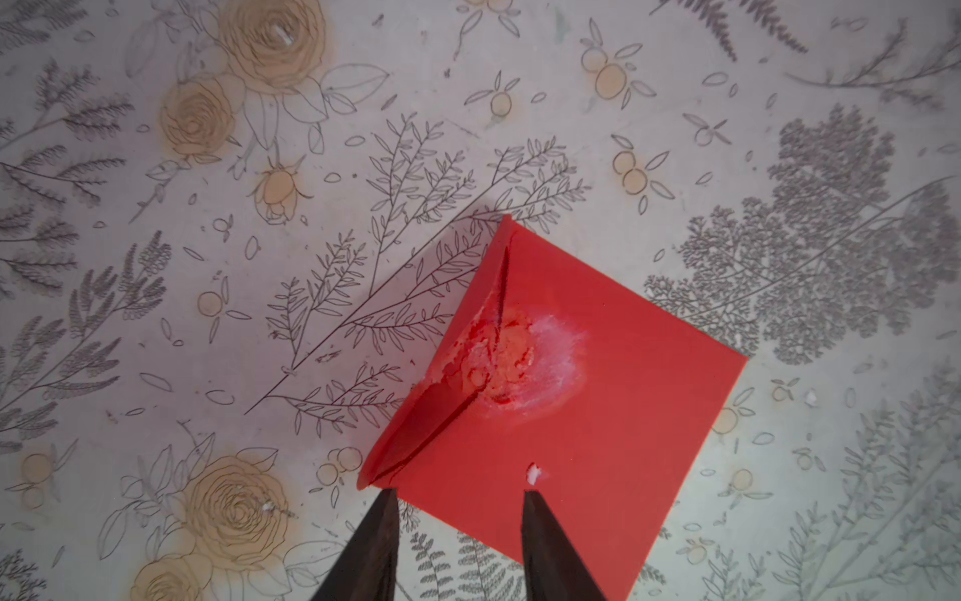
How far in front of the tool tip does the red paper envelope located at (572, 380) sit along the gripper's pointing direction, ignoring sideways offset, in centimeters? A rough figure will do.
4 cm
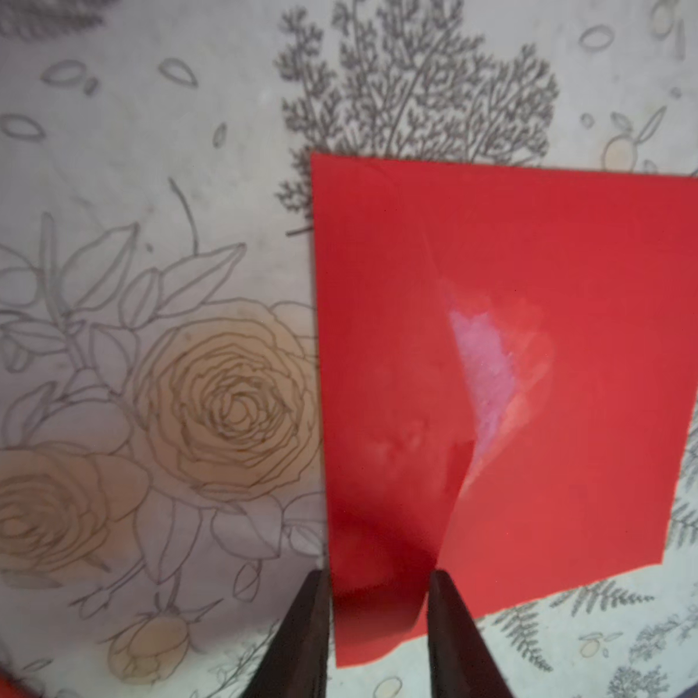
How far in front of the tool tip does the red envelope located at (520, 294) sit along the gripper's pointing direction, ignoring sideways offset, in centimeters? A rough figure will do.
2 cm
